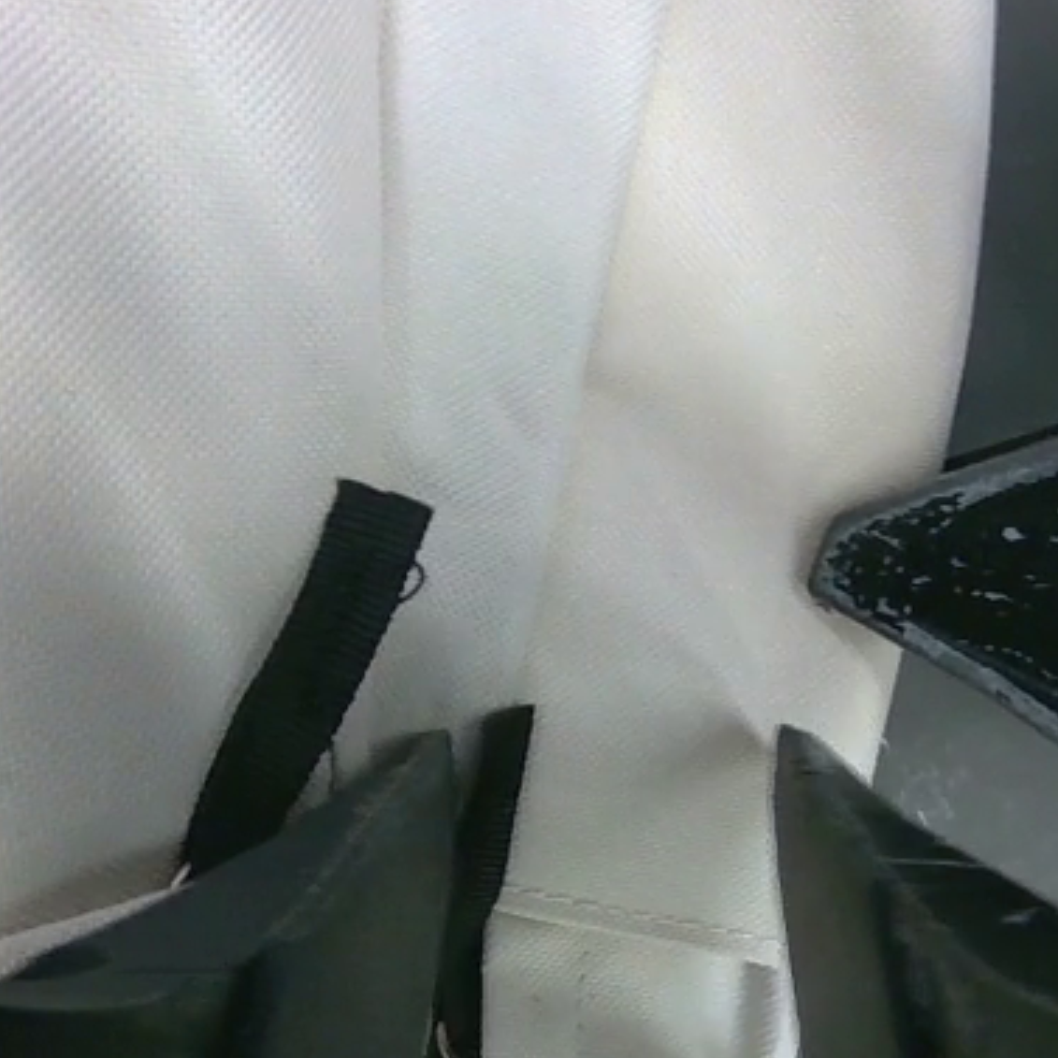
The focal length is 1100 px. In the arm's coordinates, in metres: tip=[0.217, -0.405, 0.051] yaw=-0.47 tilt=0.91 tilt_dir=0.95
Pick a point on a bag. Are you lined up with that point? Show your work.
Bag: at (26, 366)
Spot straight below the gripper: (607, 760)
Offset right in the image: about -0.062 m
Offset up in the image: about 0.042 m
Image right, in the arm's axes = (cos(yaw), sin(yaw)) = (cos(-0.47), sin(-0.47)) = (0.892, -0.453)
Image up, in the arm's axes = (-sin(yaw), cos(yaw)) = (0.453, 0.892)
Move = offset right * image right + offset up * image up = -0.062 * (0.892, -0.453) + 0.042 * (0.453, 0.892) = (-0.036, 0.066) m
New position = tip + move = (0.217, -0.405) + (-0.036, 0.066) = (0.181, -0.339) m
Distance to move = sqrt((-0.036)^2 + 0.066^2) = 0.075 m
Lined up (within 0.02 m)? 0.075 >= 0.02, so no
